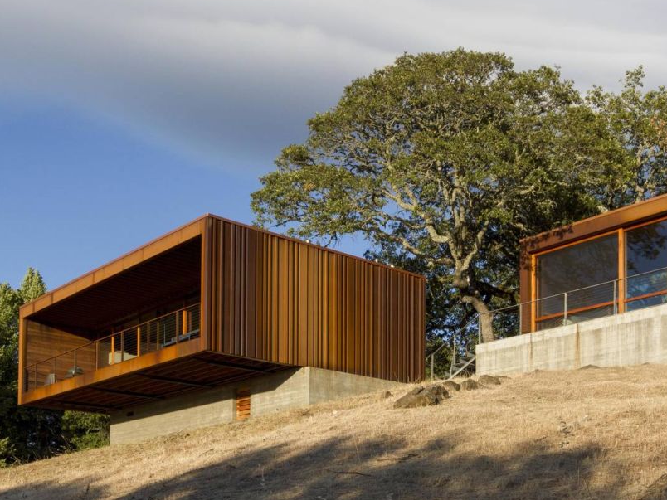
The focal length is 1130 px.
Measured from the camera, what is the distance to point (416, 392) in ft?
70.2

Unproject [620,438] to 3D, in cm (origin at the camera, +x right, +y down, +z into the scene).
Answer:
(400, 262, 1559)

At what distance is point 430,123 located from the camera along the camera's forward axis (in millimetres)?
36595

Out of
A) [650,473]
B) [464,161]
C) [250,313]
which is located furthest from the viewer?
[464,161]

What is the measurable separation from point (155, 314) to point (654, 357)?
13.7 m

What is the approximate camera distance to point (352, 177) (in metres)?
35.6

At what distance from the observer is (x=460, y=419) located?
18.7 metres

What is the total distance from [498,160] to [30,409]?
69.6 feet

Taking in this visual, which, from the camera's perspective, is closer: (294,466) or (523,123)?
(294,466)

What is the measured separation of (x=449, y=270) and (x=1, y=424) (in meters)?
17.7

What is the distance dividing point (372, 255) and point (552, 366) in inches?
534

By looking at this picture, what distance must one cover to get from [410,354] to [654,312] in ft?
24.0

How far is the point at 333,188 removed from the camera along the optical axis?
35712 millimetres

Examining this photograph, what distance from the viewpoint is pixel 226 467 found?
17883 millimetres

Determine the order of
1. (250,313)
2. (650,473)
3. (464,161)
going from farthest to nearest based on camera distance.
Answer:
(464,161) → (250,313) → (650,473)

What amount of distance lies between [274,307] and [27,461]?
19018mm

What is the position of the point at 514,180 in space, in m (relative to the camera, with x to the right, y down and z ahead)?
(5.63, -2.16, 34.95)

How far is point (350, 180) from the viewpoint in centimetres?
3549

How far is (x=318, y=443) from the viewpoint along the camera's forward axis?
18.5 meters

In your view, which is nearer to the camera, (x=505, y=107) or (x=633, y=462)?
(x=633, y=462)

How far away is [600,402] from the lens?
1899 centimetres

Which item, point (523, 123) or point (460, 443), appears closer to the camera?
point (460, 443)

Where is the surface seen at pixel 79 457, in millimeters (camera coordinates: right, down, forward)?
(-5993, 4889, 26617)
